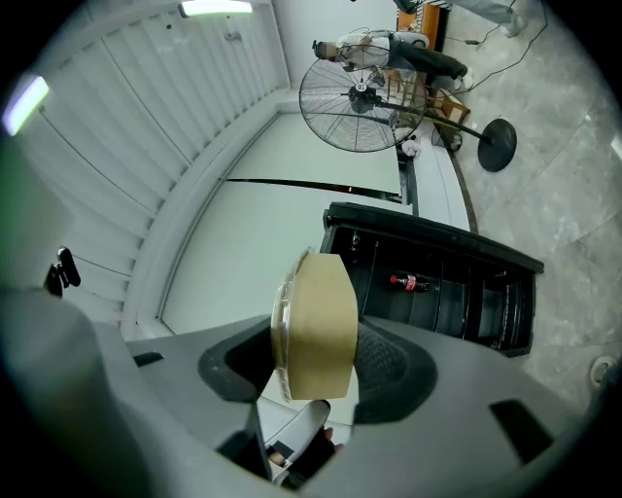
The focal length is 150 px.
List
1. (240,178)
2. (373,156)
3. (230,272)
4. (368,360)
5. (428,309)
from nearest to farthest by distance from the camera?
1. (368,360)
2. (428,309)
3. (230,272)
4. (373,156)
5. (240,178)

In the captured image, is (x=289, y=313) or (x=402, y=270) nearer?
(x=289, y=313)

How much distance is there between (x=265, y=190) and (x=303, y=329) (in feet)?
5.02

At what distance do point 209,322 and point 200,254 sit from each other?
0.66m

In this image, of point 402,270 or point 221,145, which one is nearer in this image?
point 402,270

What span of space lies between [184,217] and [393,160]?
232.9cm

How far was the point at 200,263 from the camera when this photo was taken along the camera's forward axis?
1.21 m

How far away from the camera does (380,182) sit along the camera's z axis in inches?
46.79

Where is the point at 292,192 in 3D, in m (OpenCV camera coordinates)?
(-0.204, -0.509, 1.324)

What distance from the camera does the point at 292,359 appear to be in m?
0.07

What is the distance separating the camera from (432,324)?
1.668 ft

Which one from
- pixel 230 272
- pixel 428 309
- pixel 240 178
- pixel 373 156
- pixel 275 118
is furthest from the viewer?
pixel 275 118

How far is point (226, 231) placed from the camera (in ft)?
4.20

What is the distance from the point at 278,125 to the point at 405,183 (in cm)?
212.9

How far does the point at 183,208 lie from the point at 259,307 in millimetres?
1395

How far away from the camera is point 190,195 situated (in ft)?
4.39

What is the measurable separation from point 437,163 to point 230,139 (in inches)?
100.73

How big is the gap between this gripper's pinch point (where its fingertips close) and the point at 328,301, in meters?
0.04

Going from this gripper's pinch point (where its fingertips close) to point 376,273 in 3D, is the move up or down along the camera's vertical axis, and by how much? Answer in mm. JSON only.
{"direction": "down", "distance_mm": 78}

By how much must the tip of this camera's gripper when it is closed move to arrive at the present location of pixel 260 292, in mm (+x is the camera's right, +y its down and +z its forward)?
(-382, 287, 914)

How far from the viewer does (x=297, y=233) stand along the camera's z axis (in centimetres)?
114.8

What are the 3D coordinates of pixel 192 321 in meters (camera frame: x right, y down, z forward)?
(-1.085, 0.677, 1.012)

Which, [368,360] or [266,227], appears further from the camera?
[266,227]

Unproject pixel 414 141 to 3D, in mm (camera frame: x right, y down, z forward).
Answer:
(1162, -1208, 1282)

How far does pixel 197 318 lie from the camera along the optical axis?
101.6cm

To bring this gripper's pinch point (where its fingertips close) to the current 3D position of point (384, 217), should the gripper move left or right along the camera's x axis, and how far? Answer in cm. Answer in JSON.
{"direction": "right", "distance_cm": 21.6}

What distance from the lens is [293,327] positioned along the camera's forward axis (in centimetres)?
7.5
